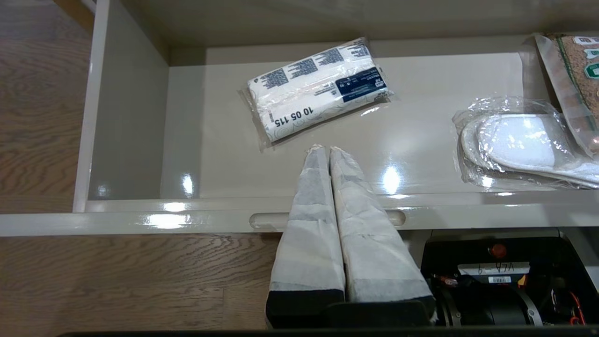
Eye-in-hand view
### How much distance separates the camera from the spot at pixel <431, 92>?
Approximately 471 millimeters.

### Checking: how far is the spot at pixel <435, 113> from my camera right now?
Approximately 464 millimeters.

### What's the z-distance of the spot at pixel <26, 304> from the camera?
Approximately 821 millimeters.

